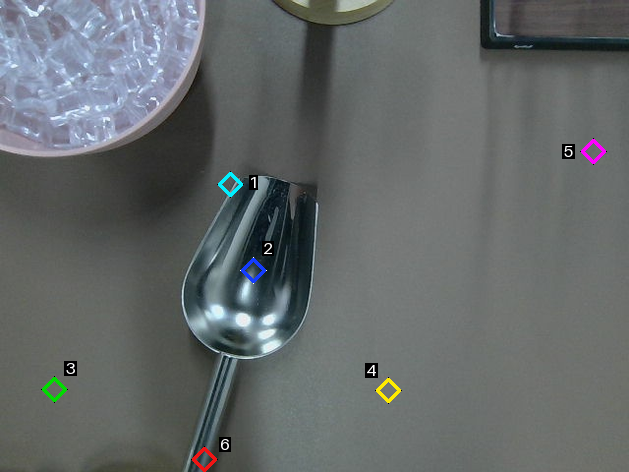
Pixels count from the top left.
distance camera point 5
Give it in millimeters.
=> It's roughly 377 mm from the lens.
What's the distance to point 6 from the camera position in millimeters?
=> Looks like 351 mm.
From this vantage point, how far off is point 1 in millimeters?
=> It's about 369 mm away.
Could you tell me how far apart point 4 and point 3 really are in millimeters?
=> Around 271 mm.
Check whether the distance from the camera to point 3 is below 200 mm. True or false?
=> False.
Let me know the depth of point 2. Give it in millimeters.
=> 340 mm, roughly.
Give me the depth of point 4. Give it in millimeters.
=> Depth: 373 mm.
